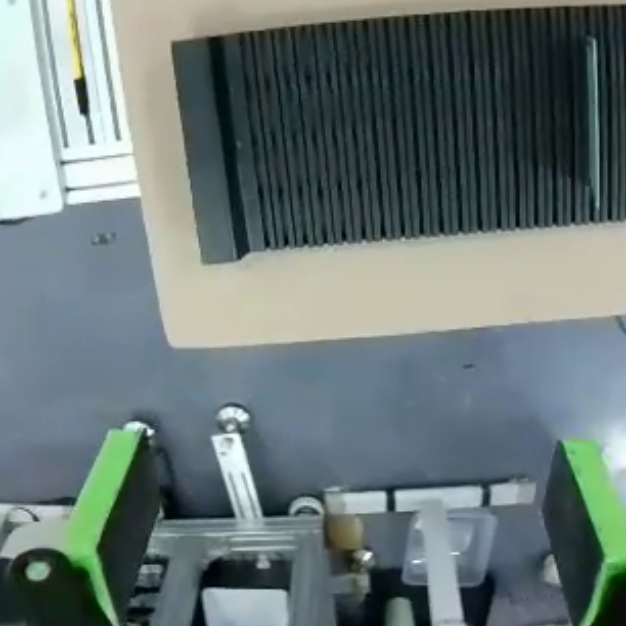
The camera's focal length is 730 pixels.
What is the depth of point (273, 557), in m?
1.598
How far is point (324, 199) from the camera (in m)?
0.581
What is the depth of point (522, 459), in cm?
171.0
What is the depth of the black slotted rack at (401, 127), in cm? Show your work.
Physical span ≈ 17.7 cm
Opposite edges: (471, 12), (489, 232)
Span in the image = √((489 − 471)² + (232 − 12)²) = 221 px
Distance from the camera = focal length × physical span ÷ span in the image = 730 × 17.7 ÷ 221 = 58.5 cm
